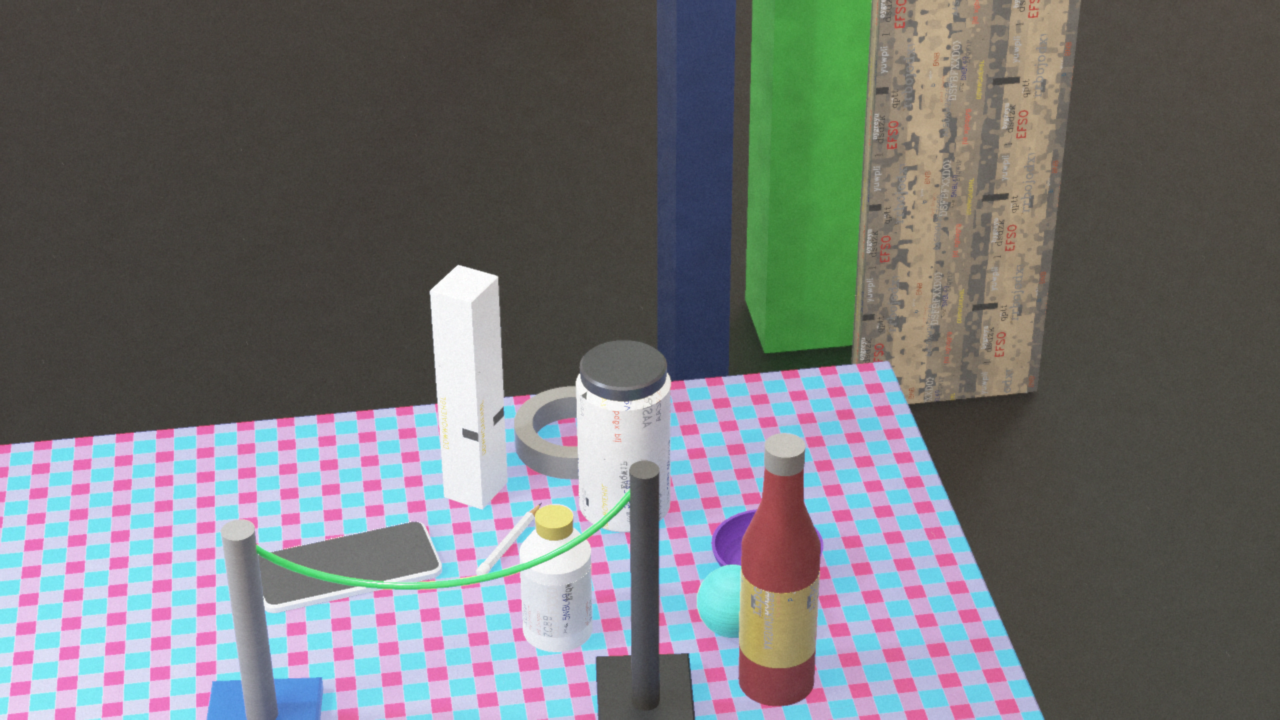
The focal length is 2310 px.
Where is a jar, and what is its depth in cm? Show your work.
Pixel: (621, 425)
Edges: (622, 340), (626, 492)
Apparent size = √((626 - 622)² + (492 - 340)²) = 152 px
Physical size ≈ 12.8 cm
Distance = focal length × physical size / apparent size = 2310 × 12.8 / 152 = 194.5 cm
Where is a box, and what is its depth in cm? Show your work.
Pixel: (470, 385)
Edges: (437, 389), (502, 385)
Apparent size = √((502 - 437)² + (389 - 385)²) = 65 px
Physical size ≈ 5.6 cm
Distance = focal length × physical size / apparent size = 2310 × 5.6 / 65 = 199.0 cm
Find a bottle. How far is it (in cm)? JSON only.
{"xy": [556, 584], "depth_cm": 181.5}
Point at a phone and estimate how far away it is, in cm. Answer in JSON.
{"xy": [349, 559], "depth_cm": 193.9}
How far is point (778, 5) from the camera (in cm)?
334.1
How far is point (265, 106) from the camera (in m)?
4.382
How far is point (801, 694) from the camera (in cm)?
180.3
